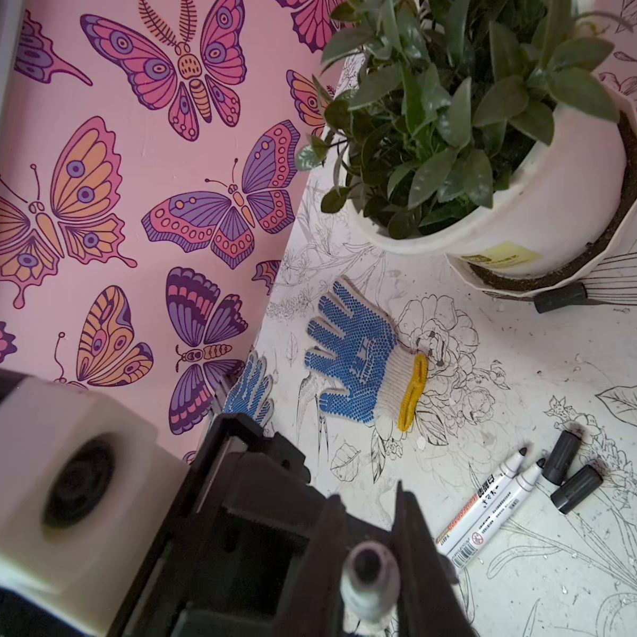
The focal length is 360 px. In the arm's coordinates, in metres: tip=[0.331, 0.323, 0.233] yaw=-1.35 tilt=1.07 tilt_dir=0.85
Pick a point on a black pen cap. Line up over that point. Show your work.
Black pen cap: at (581, 485)
Spot straight below the gripper: (609, 465)
Error right in the image ≈ -0.015 m
Error up in the image ≈ -0.011 m
Image right, in the arm's axes = (cos(yaw), sin(yaw)) = (cos(-1.35), sin(-1.35)) = (0.219, -0.976)
Image up, in the arm's axes = (-sin(yaw), cos(yaw)) = (0.976, 0.219)
Move = error right · image right + error up · image up = -0.015 · (0.219, -0.976) + (-0.011) · (0.976, 0.219) = (-0.014, 0.012) m
Goal = tip + move = (0.331, 0.323) + (-0.014, 0.012) = (0.317, 0.335) m
Length of the move = √((-0.014)² + 0.012²) = 0.018 m
Already lined up (within 0.02 m)? 0.018 < 0.02, so yes
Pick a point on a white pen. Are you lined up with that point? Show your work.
White pen: at (482, 532)
Spot straight below the gripper: (609, 465)
Error right in the image ≈ -0.093 m
Error up in the image ≈ -0.048 m
Image right, in the arm's axes = (cos(yaw), sin(yaw)) = (cos(-1.35), sin(-1.35)) = (0.219, -0.976)
Image up, in the arm's axes = (-sin(yaw), cos(yaw)) = (0.976, 0.219)
Move = error right · image right + error up · image up = -0.093 · (0.219, -0.976) + (-0.048) · (0.976, 0.219) = (-0.067, 0.080) m
Goal = tip + move = (0.331, 0.323) + (-0.067, 0.080) = (0.264, 0.403) m
Length of the move = √((-0.067)² + 0.080²) = 0.104 m
Lined up (within 0.02 m)? 0.104 ≥ 0.02, so no
